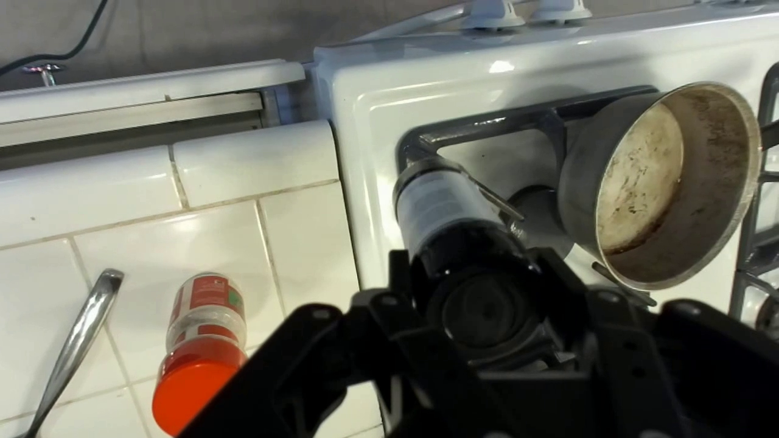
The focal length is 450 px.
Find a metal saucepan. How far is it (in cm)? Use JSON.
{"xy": [658, 177], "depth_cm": 39.8}
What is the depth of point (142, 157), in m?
0.278
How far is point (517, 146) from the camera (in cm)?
39.5
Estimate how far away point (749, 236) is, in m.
0.520
